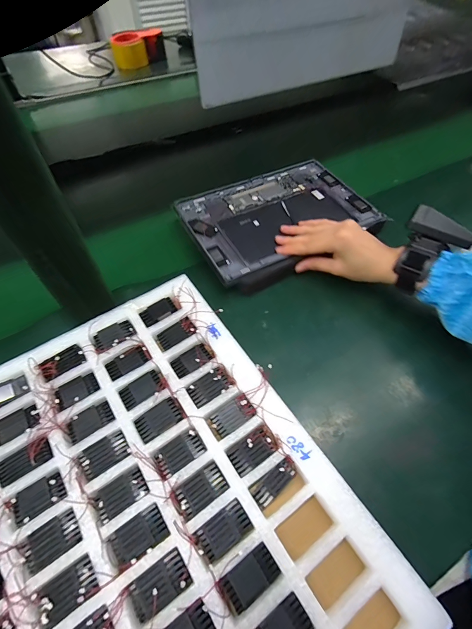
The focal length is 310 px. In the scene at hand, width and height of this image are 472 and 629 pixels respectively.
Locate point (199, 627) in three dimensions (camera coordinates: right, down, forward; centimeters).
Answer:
(-2.5, 21.6, 21.6)

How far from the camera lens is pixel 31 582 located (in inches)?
8.79

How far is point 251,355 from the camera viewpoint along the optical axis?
349 millimetres

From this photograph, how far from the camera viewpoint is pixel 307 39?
519 mm

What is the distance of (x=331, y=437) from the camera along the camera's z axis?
0.303 metres

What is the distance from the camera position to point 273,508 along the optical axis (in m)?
0.261

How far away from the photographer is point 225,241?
41.1 centimetres

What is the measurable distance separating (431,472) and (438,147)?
1.922 ft

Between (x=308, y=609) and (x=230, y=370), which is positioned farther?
(x=230, y=370)

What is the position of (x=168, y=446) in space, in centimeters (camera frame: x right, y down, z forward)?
(-5.9, 11.5, 27.4)

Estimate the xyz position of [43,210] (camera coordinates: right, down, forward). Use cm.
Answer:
(-14.7, -7.9, 23.9)

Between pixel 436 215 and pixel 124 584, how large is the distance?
44.1cm

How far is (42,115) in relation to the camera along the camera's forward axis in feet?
2.504

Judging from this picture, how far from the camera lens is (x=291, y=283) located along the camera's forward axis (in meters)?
0.402

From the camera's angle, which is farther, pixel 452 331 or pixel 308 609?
pixel 452 331

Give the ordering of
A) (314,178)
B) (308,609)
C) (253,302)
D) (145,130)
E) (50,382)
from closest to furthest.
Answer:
1. (308,609)
2. (50,382)
3. (253,302)
4. (314,178)
5. (145,130)

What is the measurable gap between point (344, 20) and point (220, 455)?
2.215 ft

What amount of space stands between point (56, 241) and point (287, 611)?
0.327 metres

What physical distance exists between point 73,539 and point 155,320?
0.198 m

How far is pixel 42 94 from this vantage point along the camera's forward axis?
73.7 centimetres

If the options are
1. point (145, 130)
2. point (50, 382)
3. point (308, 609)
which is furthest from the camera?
point (145, 130)

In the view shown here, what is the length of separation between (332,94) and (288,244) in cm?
57.1
